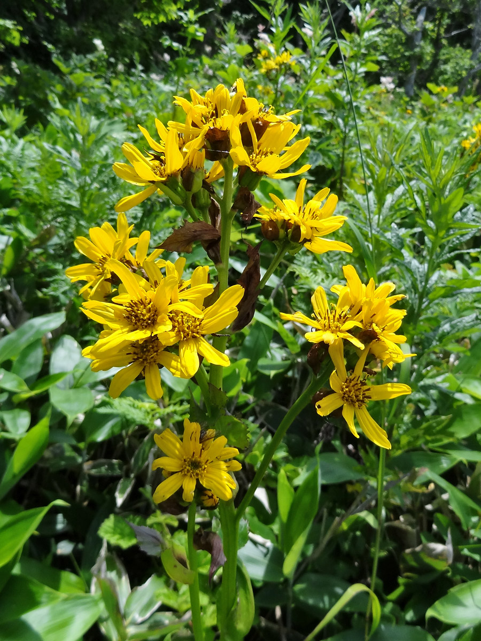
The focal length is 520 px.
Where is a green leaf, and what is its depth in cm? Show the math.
Pixel: (302, 508)
Opposite edges: (286, 552), (318, 468)
Size in the image = √((318 - 286)² + (552 - 468)²) = 90 px
Actual size ≈ 5.7 cm
Depth = focal length × actual size / size in the image = 520 × 5.7 / 90 = 32.9 cm
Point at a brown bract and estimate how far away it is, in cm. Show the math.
Pixel: (249, 288)
Opposite edges: (241, 329), (261, 241)
Size in the image = √((261 - 241)² + (329 - 241)²) = 90 px
Actual size ≈ 4.2 cm
Depth = focal length × actual size / size in the image = 520 × 4.2 / 90 = 24.3 cm
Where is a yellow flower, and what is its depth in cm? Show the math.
Pixel: (134, 309)
Opposite edges: (97, 321), (177, 286)
Size in the image = √((177 - 97)² + (321 - 286)²) = 87 px
Actual size ≈ 3.7 cm
Depth = focal length × actual size / size in the image = 520 × 3.7 / 87 = 22.1 cm
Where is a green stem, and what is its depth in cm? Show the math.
Pixel: (224, 260)
Opposite edges: (217, 385), (230, 159)
Size in the image = √((230 - 217)² + (385 - 159)²) = 226 px
Actual size ≈ 11.0 cm
Depth = focal length × actual size / size in the image = 520 × 11.0 / 226 = 25.3 cm
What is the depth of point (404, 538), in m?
0.389
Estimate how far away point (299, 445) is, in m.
0.427
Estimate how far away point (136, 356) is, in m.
0.223
